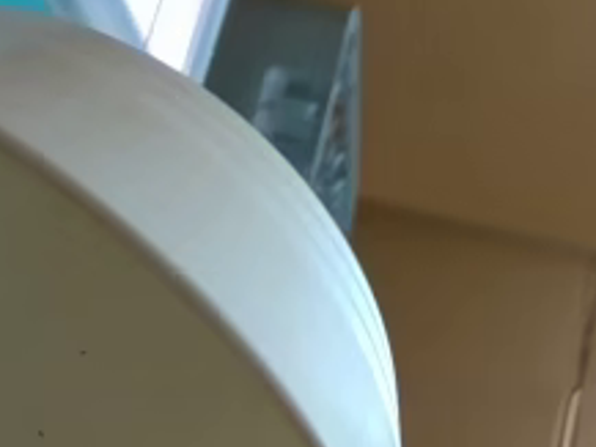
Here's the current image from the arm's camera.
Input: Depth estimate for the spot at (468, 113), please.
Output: 35.9 in
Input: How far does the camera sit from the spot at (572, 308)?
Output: 49.8 in
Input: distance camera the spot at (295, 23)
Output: 25.1 in
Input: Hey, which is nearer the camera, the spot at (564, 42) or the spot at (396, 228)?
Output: the spot at (564, 42)
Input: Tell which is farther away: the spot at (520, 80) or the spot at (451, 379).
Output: the spot at (451, 379)
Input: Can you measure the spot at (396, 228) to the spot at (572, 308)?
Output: 11.1 in
